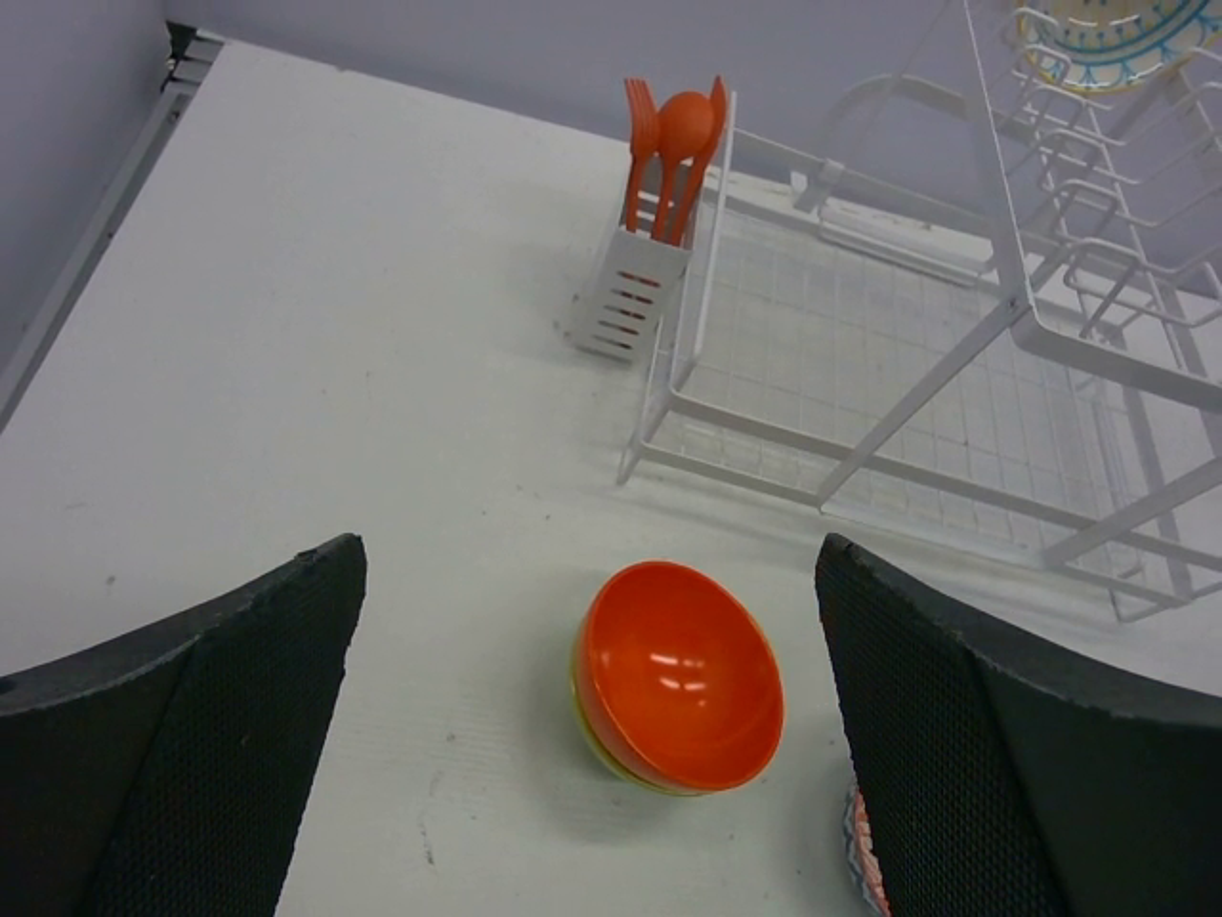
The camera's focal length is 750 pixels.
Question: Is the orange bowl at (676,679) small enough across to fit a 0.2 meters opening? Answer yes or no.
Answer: yes

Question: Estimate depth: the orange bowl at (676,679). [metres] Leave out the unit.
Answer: 0.386

